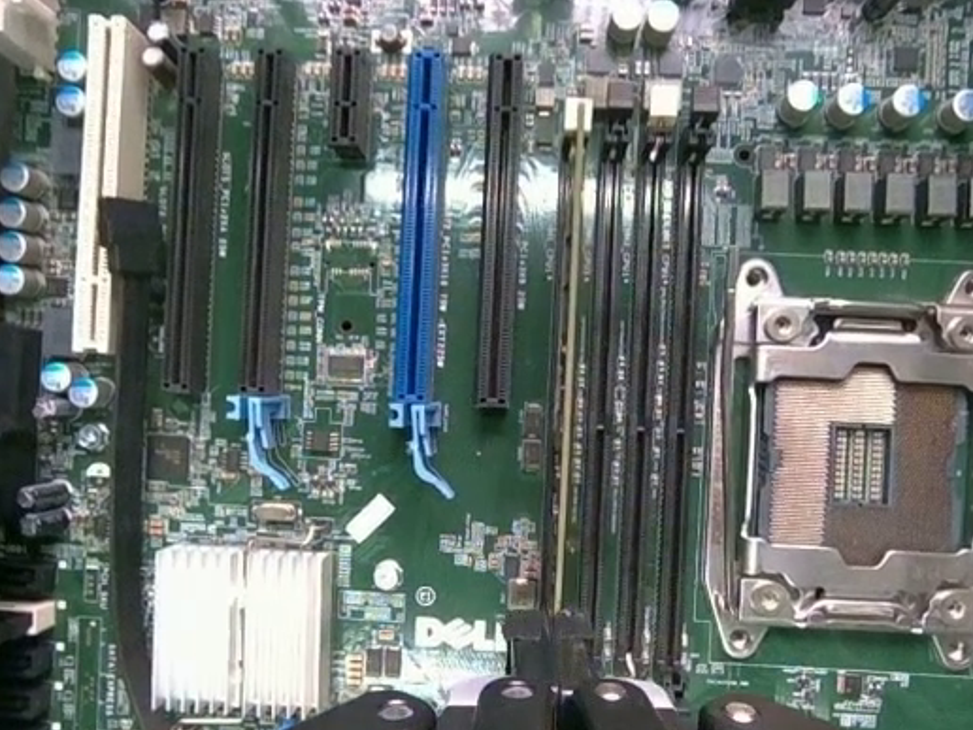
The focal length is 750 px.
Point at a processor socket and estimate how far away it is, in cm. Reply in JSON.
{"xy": [860, 446], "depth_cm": 19.1}
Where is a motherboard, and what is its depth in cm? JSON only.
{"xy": [587, 266], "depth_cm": 19.5}
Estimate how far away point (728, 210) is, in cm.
19.4
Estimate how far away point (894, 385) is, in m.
0.189
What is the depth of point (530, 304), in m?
0.196
